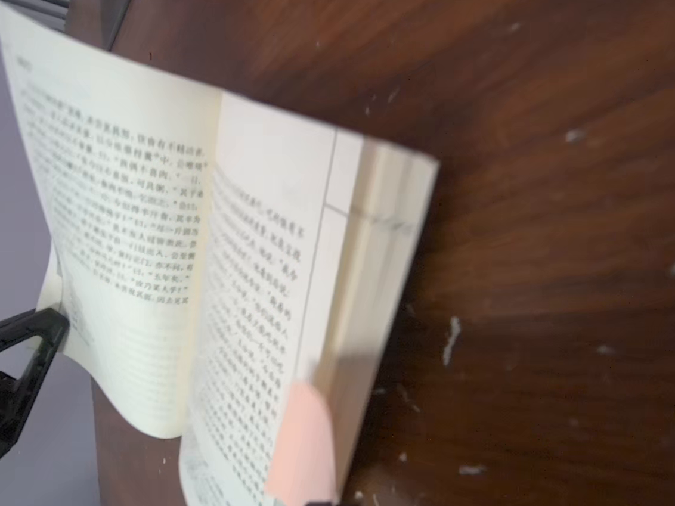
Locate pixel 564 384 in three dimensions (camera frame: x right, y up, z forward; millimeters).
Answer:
(49, -27, 89)

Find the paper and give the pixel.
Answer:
(302,441)

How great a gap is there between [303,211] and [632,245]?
3.11 inches

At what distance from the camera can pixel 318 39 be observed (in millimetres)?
152

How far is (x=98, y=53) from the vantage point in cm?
15.2

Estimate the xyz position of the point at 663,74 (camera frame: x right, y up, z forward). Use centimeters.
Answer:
(5.9, 3.0, 8.0)

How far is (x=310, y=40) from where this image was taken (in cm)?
15.6

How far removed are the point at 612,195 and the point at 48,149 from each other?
0.714ft

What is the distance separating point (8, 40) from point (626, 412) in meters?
0.251

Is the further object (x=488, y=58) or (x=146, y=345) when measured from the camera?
(x=146, y=345)

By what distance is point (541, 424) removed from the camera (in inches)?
3.62

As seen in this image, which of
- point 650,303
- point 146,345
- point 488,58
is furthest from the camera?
point 146,345

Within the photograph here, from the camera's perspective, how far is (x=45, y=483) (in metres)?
0.526

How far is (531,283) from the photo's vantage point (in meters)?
0.095

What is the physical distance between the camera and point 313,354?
120 mm

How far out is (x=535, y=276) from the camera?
9.4 centimetres

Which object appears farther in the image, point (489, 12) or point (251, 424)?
point (251, 424)

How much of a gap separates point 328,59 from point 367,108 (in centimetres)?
2.8
